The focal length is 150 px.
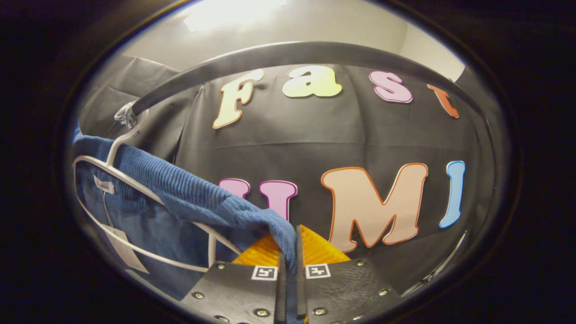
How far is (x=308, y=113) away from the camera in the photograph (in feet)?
1.53

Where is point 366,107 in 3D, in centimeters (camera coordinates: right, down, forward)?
(28.7, -24.4, 43.1)

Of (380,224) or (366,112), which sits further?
(366,112)

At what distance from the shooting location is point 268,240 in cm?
11.1

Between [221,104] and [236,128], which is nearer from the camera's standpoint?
[236,128]

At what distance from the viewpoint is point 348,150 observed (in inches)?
15.37

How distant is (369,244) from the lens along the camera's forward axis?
1.060 feet

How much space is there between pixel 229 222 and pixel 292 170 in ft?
1.04

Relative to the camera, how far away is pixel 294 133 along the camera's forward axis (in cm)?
45.5

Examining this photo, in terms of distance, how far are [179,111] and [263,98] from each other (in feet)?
1.70

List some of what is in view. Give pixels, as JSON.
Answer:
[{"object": "paper tag", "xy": [123, 249]}]

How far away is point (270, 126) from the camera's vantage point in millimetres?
489

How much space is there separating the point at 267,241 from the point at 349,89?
610mm

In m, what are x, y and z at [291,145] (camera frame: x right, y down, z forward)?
(0.007, -0.073, 0.439)

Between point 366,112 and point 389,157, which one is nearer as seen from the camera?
point 389,157

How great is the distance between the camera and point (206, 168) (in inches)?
20.79

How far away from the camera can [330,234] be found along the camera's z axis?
0.36 metres

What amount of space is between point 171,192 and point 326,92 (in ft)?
1.90
